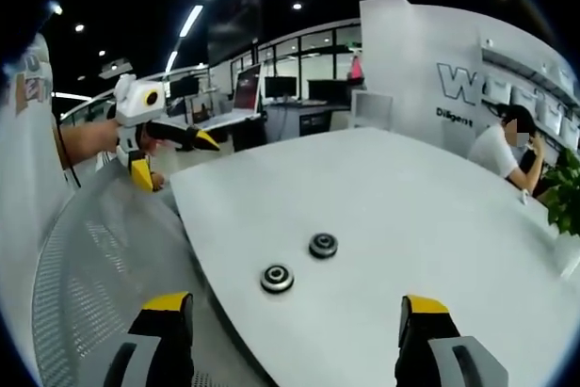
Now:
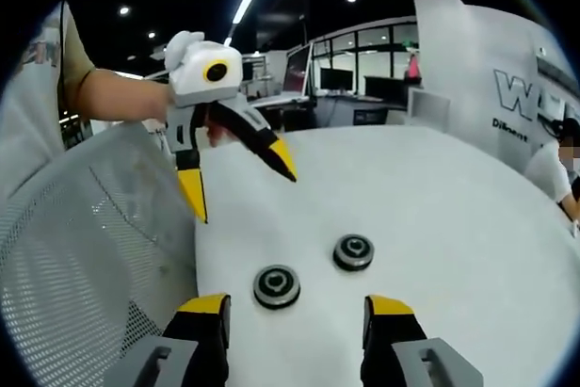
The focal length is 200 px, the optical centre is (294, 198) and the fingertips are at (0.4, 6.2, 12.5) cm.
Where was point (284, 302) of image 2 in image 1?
[284, 287]
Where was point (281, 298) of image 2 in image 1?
[282, 285]
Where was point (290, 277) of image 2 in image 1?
[285, 269]
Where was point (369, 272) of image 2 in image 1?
[337, 258]
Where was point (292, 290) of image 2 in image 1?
[288, 278]
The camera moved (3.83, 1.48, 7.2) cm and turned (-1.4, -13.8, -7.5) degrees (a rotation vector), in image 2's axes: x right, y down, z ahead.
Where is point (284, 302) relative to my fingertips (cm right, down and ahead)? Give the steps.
Same point in image 1: (284, 287)
Lens distortion: small
Without the rotation = (284, 287) rotated by (1.4, 13.8, 7.5) degrees = (321, 283)
Disparity in x = 321 - 284 = 37 px
Pixels from centre = 321 - 294 = 27 px
Depth = (focal length * move right - pixels from centre * move ahead) / disparity = (200 * 3.83 - 27 * 7.2) / 37 = (766 - 194.4) / 37 = 571.6 / 37 = 15.4 cm
Right of the camera: about -0.8 cm
Down from the camera: about 8.8 cm
Offset = (right, down, depth) - fingertips = (-0.8, 8.8, 15.4) - (0.4, 6.2, 12.5) = (-1.2, 2.6, 2.9) cm
If I closed now, would that point be between the fingertips? no
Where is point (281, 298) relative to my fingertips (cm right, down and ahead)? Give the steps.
Same point in image 1: (282, 285)
Lens distortion: small
Without the rotation = (282, 285) rotated by (1.4, 13.8, 7.5) degrees = (319, 281)
Disparity in x = 319 - 281 = 38 px
Pixels from centre = 319 - 294 = 25 px
Depth = (focal length * move right - pixels from centre * move ahead) / disparity = (200 * 3.83 - 25 * 7.2) / 38 = (766 - 180) / 38 = 586 / 38 = 15.4 cm
Right of the camera: about -1.1 cm
Down from the camera: about 8.5 cm
Offset = (right, down, depth) - fingertips = (-1.1, 8.5, 15.4) - (0.4, 6.2, 12.5) = (-1.5, 2.3, 2.9) cm
If I closed now, would that point be between the fingertips? no
